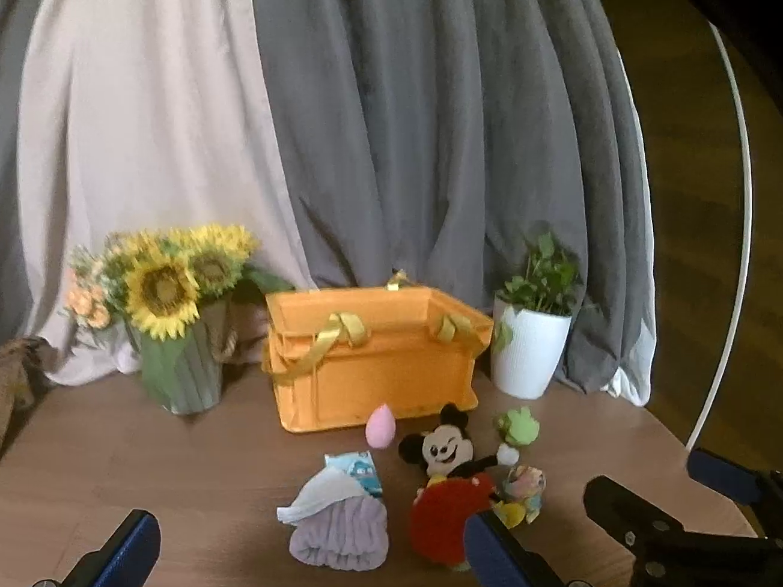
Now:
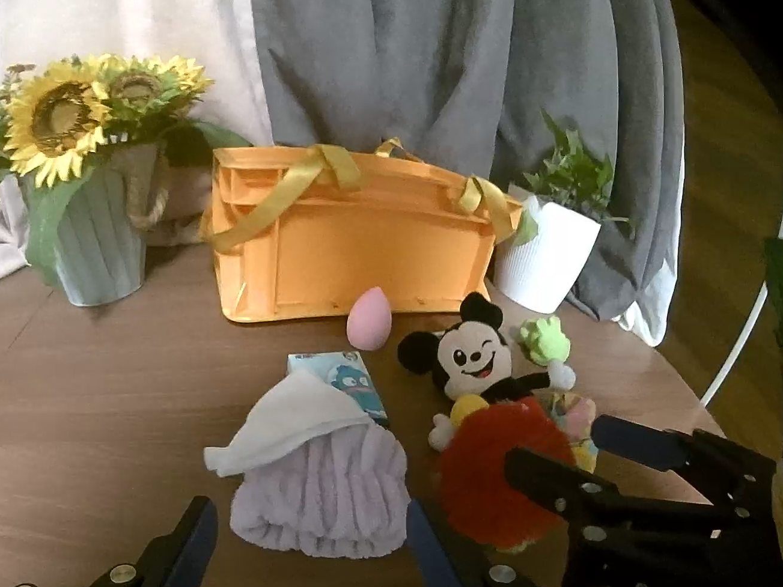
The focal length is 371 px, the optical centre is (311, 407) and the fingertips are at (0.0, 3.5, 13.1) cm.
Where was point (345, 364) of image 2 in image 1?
[359, 460]
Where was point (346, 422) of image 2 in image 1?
[353, 494]
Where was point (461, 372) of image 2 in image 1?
[435, 461]
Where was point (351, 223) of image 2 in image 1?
[365, 362]
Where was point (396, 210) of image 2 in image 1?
[396, 349]
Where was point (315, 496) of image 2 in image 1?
[334, 533]
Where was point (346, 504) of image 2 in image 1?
[350, 536]
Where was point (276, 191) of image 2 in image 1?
[312, 349]
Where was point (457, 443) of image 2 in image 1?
[416, 504]
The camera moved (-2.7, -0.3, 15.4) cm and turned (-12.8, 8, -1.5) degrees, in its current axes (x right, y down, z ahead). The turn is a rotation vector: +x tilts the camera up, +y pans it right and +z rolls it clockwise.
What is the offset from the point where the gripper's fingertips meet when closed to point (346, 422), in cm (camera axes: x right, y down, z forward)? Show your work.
Match in image 1: (353, 494)
Lens distortion: small
With the camera's turn undone = (353, 494) rotated by (12.8, -8, 1.5) degrees = (299, 410)
Shift in x = 299 - 346 = -47 px
Pixels from centre = 299 - 311 = -12 px
Depth = (focal length × move right - pixels from centre × move ahead) / shift = (371 × (-2.7) - (-12) × 15.4) / (-47) = (-1001.7 - (-184.8)) / (-47) = -816.9 / (-47) = 17.4 cm
Right of the camera = (x - centre x) × depth / focal length = (346 - 311) × 17.4 / 371 = 1.6 cm
Down from the camera = (y - centre y) × depth / focal length = (422 - 407) × 17.4 / 371 = 0.7 cm
Offset = (right, down, depth) - fingertips = (1.6, 0.7, 17.4) - (0.0, 3.5, 13.1) = (1.6, -2.8, 4.3) cm
Between the fingers? no
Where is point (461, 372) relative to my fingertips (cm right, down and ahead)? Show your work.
Match in image 1: (435, 461)
Lens distortion: small
With the camera's turn undone = (435, 461) rotated by (12.8, -8, 1.5) degrees = (378, 380)
Shift in x = 378 - 461 = -83 px
Pixels from centre = 378 - 311 = 67 px
Depth = (focal length × move right - pixels from centre × move ahead) / shift = (371 × (-2.7) - 67 × 15.4) / (-83) = (-1001.7 - 1031.8) / (-83) = -2033.5 / (-83) = 24.5 cm
Right of the camera ≈ 10.6 cm
Down from the camera ≈ -2.4 cm
Offset = (right, down, depth) - fingertips = (10.6, -2.4, 24.5) - (0.0, 3.5, 13.1) = (10.6, -5.9, 11.4) cm
Between the fingers? no
